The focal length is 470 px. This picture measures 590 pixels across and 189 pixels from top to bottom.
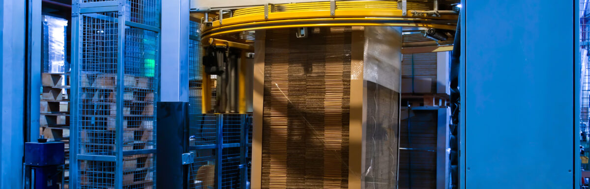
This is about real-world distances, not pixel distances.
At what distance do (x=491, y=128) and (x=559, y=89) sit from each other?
1.62 feet

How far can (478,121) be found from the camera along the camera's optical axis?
3244 mm

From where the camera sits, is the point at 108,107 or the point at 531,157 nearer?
the point at 531,157

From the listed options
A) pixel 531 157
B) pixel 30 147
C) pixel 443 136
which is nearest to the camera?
pixel 531 157

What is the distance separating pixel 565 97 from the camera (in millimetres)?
3076

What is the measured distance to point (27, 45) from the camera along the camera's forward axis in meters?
8.77

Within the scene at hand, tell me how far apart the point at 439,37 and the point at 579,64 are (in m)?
4.01

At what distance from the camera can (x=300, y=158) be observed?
712 centimetres

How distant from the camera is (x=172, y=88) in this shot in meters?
8.47

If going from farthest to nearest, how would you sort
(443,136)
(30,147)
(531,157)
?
1. (443,136)
2. (30,147)
3. (531,157)

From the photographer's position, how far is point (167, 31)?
8.58 metres

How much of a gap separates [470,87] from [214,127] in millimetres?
7263

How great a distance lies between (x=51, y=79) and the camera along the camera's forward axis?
1057 centimetres

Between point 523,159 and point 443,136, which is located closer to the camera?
point 523,159

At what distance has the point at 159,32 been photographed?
28.3 ft

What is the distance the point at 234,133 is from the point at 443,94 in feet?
17.2

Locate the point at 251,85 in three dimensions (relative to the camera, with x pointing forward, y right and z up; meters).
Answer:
(8.80, -0.81, 0.17)

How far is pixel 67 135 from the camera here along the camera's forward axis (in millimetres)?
11133

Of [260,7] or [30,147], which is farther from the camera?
[30,147]

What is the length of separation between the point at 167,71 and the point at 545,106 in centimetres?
670

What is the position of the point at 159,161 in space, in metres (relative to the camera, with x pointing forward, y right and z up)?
(8.27, -2.39, -1.19)

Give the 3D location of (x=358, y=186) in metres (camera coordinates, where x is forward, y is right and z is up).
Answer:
(6.76, 0.91, -1.33)

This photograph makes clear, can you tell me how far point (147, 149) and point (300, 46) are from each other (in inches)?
141
